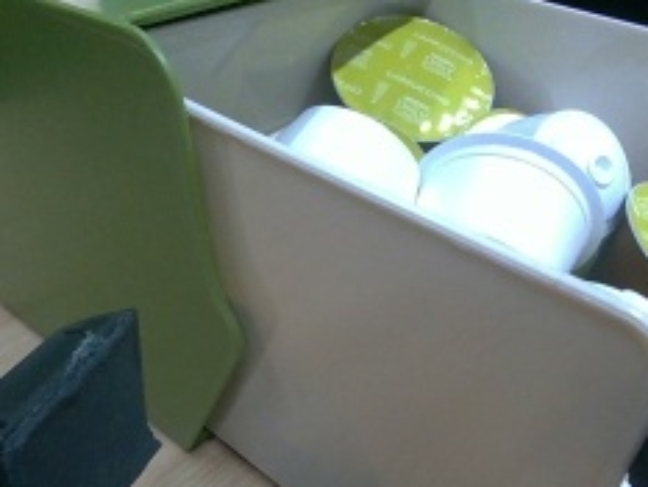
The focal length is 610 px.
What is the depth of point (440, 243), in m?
0.085
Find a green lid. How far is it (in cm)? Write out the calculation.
Position in the image: (410, 70)
Edge pixels: (342, 39), (484, 110)
Apparent span = √((484 - 342)² + (110 - 39)²) = 159 px
True span ≈ 5.2 cm
Depth = focal length × true span / apparent span = 610 × 5.2 / 159 = 19.9 cm
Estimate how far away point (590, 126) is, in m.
0.167
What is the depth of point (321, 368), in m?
0.127
